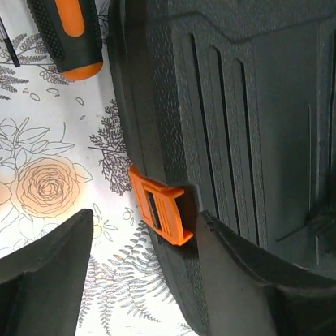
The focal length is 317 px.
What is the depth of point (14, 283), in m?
0.069
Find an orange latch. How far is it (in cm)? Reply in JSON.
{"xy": [162, 215], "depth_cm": 16.5}
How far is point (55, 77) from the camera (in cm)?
17.3
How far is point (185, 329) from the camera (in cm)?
27.8
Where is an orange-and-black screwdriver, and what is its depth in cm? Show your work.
Position in the image: (64, 16)
Opposite edges: (39, 32), (97, 18)
Size in pixels = sqrt((97 - 39)^2 + (32 - 18)^2) = 60 px
Physical size ≈ 2.8 cm
Depth = focal length * physical size / size in pixels = 317 * 2.8 / 60 = 14.8 cm
